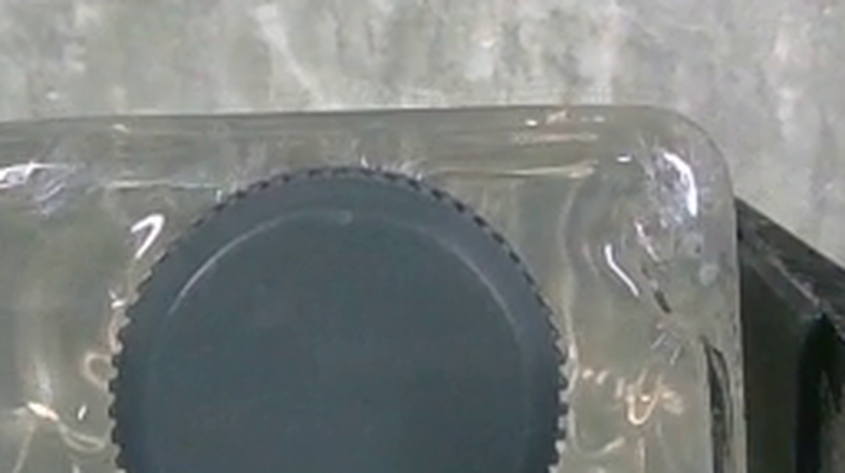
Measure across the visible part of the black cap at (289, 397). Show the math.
Actual size: about 3.0 cm
Edge pixels: (113, 397), (560, 397)
Size in the image = 560 - 113 = 447 px
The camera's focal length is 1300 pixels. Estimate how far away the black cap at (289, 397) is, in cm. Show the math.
Depth = focal length * actual size / size in the image = 1300 * 3.0 / 447 = 8.7 cm
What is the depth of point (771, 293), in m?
0.120
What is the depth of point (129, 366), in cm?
8.8
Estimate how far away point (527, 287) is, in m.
0.097
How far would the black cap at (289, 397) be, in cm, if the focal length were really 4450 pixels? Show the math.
Depth = focal length * actual size / size in the image = 4450 * 3.0 / 447 = 29.9 cm
